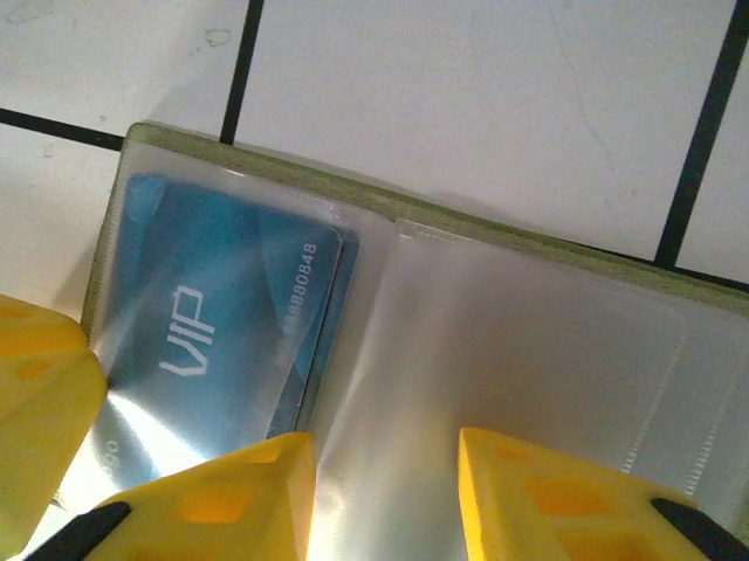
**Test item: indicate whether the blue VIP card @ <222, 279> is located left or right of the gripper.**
Left.

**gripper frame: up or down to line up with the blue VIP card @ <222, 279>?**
Up.

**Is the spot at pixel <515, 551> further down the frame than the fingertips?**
Yes.

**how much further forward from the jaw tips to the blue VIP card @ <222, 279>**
Roughly 2.2 centimeters.

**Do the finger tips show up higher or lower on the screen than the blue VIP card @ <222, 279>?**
Lower.

